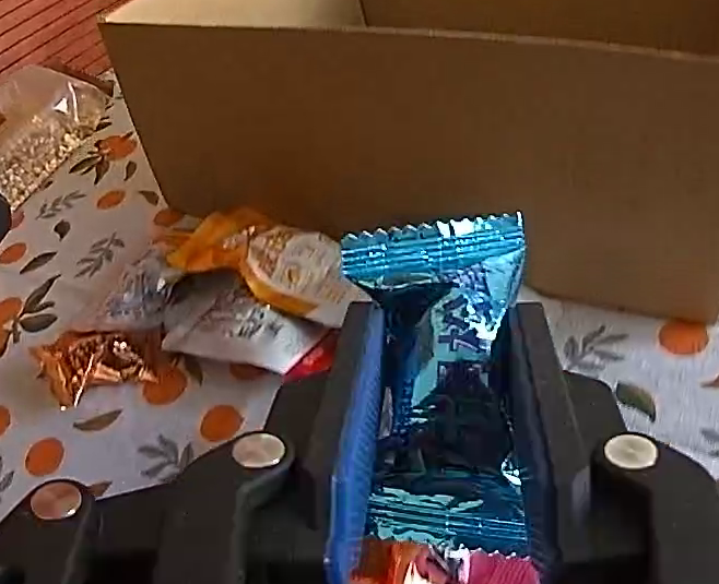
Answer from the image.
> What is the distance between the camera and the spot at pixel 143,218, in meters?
0.380 m from the camera.
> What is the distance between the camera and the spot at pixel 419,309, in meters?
0.120 m from the camera.
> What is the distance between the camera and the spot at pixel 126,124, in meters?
0.477 m from the camera.
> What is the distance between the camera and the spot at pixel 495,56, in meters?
0.201 m from the camera.
